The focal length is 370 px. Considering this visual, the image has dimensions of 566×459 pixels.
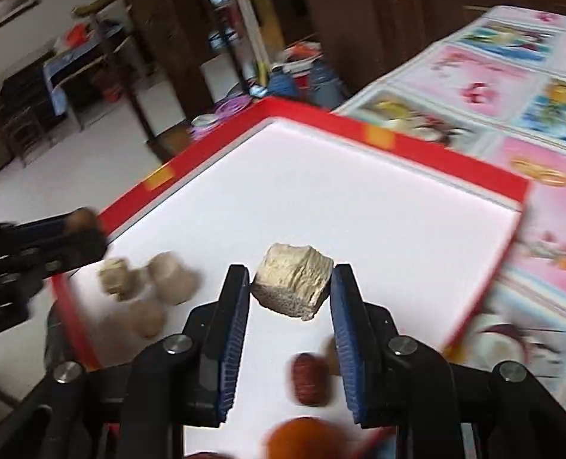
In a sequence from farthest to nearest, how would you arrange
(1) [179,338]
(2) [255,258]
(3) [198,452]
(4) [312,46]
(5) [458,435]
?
(4) [312,46] → (2) [255,258] → (3) [198,452] → (1) [179,338] → (5) [458,435]

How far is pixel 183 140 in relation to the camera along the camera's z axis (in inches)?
40.60

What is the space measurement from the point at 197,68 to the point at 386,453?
44.91 inches

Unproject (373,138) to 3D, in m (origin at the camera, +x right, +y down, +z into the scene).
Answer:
(0.072, -0.070, 0.277)

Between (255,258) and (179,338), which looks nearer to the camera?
(179,338)

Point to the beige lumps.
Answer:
(148,286)

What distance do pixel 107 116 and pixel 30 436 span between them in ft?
12.21

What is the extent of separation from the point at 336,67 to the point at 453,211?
1.64 metres

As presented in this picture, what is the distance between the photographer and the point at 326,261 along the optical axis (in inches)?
4.77

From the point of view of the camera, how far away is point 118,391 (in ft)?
0.23

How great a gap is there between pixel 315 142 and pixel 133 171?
2.07m

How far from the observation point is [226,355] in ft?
0.27

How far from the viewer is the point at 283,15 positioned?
6.133 ft

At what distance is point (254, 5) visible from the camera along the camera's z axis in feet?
6.04

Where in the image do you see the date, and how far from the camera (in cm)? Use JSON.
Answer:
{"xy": [308, 379], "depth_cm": 16.6}

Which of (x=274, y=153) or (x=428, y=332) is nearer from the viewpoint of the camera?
(x=428, y=332)

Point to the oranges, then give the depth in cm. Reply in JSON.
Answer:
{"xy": [303, 450], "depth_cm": 12.9}

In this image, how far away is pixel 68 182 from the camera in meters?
2.38

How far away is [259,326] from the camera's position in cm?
20.8

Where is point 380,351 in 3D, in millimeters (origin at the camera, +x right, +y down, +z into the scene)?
(23, 30, 83)
